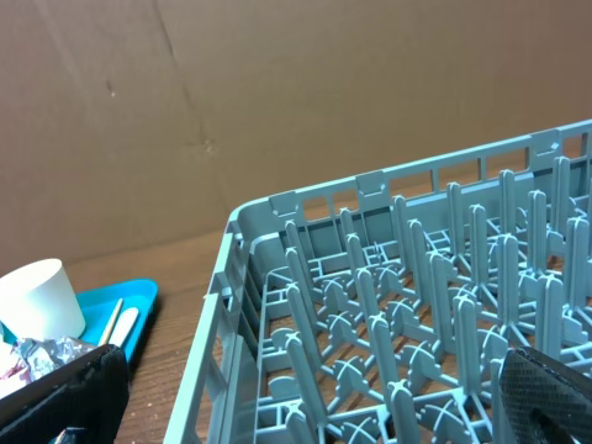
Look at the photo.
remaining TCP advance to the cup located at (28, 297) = 0.248 m
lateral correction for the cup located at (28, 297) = left
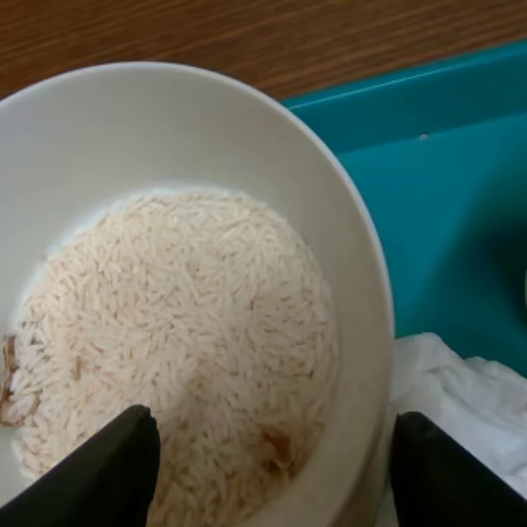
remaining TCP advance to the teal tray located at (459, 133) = 0.082 m
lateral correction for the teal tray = right
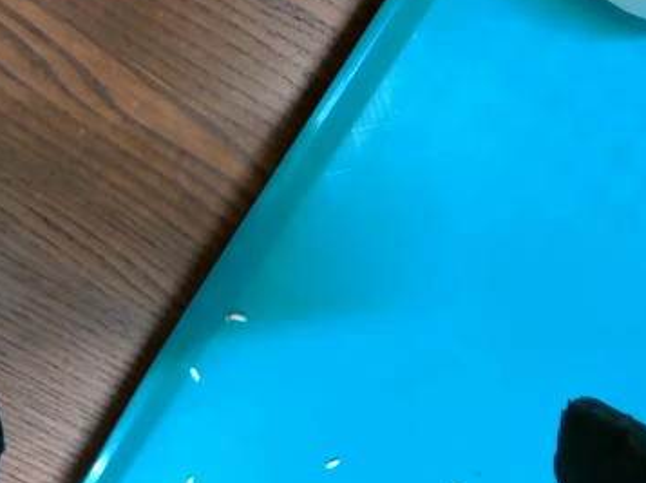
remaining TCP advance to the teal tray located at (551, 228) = 0.120 m
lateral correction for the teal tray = right
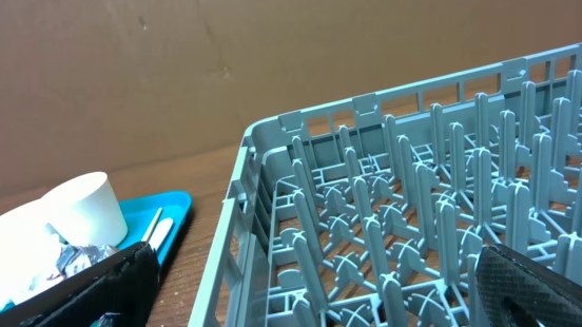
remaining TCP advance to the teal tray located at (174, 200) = 0.324 m
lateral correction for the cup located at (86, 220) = left
